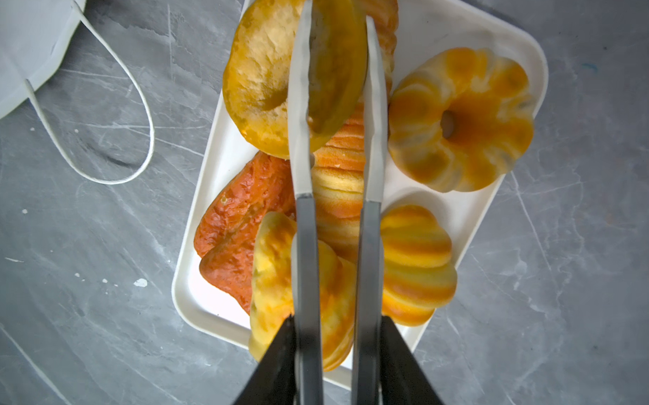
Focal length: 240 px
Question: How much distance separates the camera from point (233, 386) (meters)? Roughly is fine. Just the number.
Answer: 0.26

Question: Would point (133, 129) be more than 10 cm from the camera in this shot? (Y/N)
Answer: Y

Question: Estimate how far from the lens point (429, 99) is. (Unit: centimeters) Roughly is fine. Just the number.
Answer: 14

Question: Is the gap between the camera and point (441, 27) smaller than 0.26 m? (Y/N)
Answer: Y

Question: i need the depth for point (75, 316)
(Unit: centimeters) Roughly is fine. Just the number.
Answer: 25

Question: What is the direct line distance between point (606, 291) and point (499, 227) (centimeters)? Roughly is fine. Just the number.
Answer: 11

